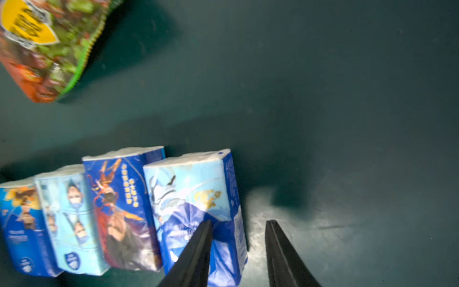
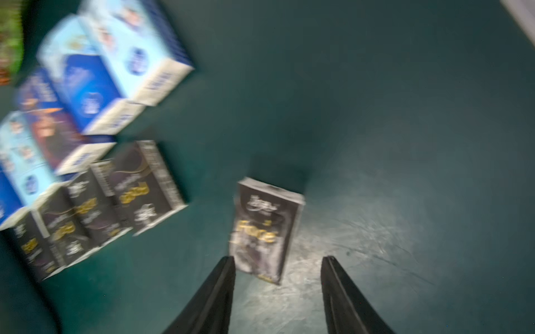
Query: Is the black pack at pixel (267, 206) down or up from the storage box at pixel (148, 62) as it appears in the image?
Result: down
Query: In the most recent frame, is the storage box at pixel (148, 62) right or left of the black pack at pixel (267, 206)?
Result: left
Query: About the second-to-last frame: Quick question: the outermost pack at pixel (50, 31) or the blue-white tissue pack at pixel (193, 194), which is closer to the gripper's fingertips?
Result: the blue-white tissue pack
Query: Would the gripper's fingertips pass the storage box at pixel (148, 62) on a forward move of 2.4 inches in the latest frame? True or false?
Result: false
